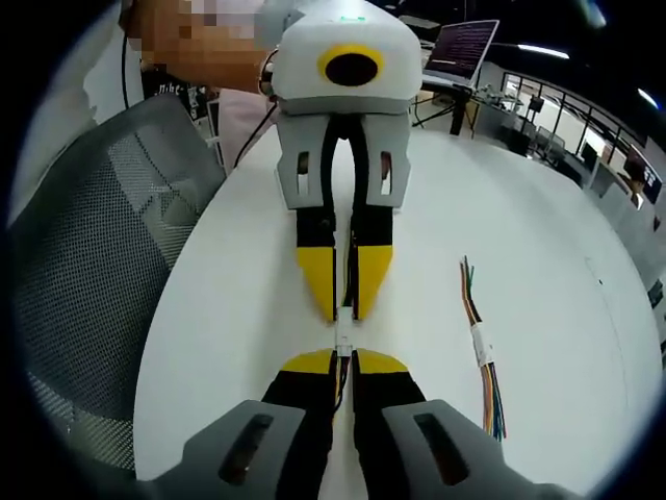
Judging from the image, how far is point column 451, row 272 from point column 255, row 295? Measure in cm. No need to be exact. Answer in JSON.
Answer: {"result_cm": 16}
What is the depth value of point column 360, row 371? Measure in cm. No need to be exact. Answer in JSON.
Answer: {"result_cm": 8}
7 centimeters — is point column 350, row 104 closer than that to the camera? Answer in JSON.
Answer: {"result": false}
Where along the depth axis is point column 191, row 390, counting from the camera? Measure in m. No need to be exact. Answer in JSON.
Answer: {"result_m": 0.10}
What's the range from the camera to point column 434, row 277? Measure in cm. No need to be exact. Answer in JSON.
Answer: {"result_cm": 17}
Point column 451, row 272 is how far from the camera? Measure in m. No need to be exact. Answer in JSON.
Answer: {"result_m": 0.18}
